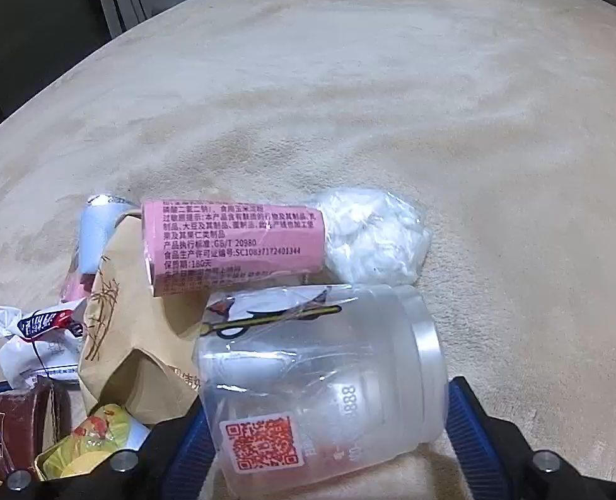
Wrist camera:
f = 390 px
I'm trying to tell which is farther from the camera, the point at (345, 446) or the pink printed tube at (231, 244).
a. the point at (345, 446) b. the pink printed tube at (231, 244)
b. the pink printed tube at (231, 244)

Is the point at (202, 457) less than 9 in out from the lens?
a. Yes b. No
a. Yes

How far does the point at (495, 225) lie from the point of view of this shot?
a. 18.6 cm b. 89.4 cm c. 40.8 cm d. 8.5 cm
a. 18.6 cm

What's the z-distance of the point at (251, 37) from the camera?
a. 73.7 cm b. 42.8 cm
b. 42.8 cm

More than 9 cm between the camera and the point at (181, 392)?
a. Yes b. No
a. Yes

